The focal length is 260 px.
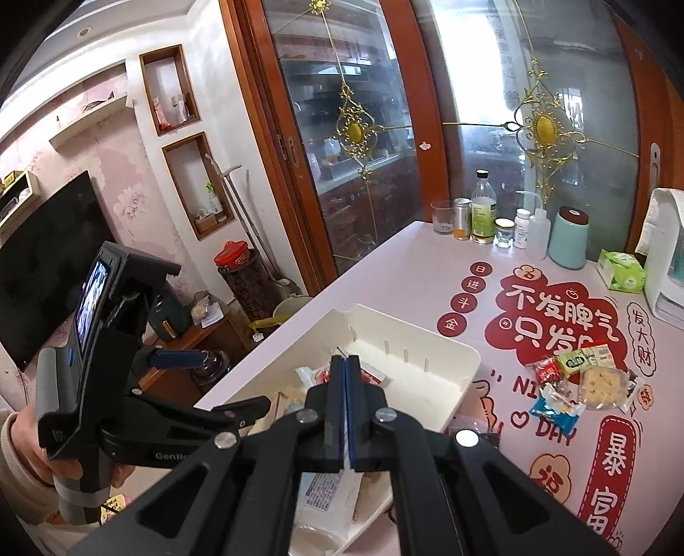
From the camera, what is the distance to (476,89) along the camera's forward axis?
0.469 meters

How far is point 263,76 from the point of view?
2.770 ft

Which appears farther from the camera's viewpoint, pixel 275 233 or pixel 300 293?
pixel 300 293

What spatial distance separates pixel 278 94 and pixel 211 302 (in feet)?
3.910

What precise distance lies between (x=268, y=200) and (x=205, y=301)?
26.25 inches

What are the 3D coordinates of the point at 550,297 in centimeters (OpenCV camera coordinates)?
(44.4, 0.7, 43.0)

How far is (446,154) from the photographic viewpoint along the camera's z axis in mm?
650

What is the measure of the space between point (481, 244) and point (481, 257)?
7.3 centimetres

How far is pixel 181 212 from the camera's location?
1254 millimetres

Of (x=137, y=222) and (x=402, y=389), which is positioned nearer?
(x=402, y=389)

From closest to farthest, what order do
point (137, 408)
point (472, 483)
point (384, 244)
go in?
point (472, 483) < point (137, 408) < point (384, 244)

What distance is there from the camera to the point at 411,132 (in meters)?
0.698

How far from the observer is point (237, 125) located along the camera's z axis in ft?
3.583

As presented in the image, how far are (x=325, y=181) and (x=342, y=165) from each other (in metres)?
0.139

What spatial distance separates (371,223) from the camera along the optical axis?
1.063m

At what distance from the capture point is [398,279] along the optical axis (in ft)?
1.967

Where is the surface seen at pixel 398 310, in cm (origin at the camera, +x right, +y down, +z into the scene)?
(11.1, 3.2, 51.8)

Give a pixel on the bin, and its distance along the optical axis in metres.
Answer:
[427, 355], 0.363 metres
